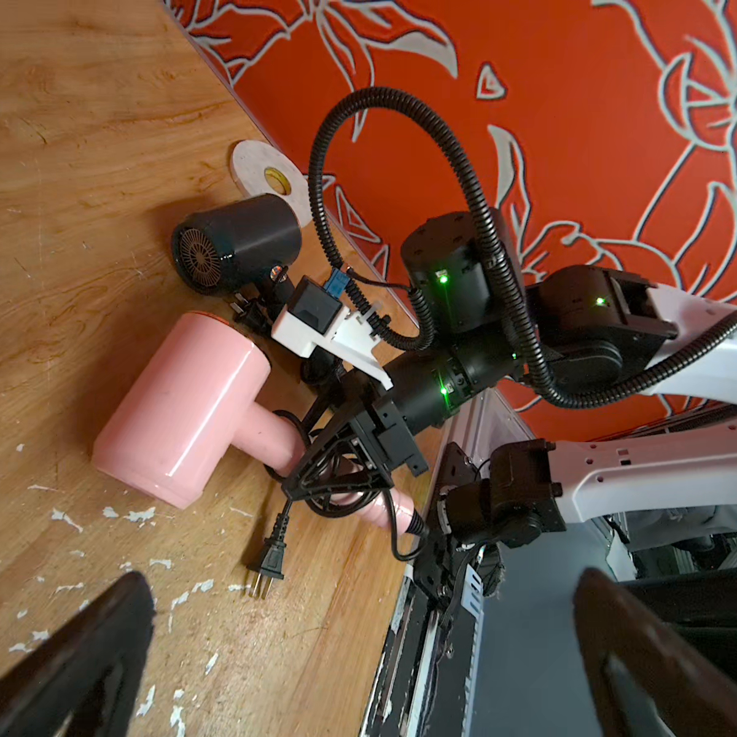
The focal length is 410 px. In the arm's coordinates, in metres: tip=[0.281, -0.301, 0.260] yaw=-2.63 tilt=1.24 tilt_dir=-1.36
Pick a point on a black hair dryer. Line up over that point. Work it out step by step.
Black hair dryer: at (236, 247)
Going straight down, the gripper lands at: (89, 656)
Error right in the image: about 0.001 m
Error up in the image: about 0.277 m
Image right, in the arm's axes = (cos(yaw), sin(yaw)) = (cos(-2.63), sin(-2.63)) = (-0.872, -0.490)
Image up, in the arm's axes = (-sin(yaw), cos(yaw)) = (0.490, -0.872)
Move = error right * image right + error up * image up = 0.001 * (-0.872, -0.490) + 0.277 * (0.490, -0.872) = (0.135, -0.242) m
New position = tip + move = (0.281, -0.301) + (0.135, -0.242) = (0.416, -0.543) m
Distance to move = sqrt(0.135^2 + (-0.242)^2) = 0.277 m
Lined up to begin with (within 0.02 m)? 0.277 >= 0.02, so no
